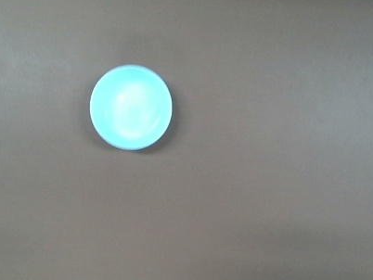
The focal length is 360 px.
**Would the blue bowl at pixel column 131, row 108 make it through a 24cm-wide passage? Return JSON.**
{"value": true}

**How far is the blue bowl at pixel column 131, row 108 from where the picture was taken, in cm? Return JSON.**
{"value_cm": 54.9}

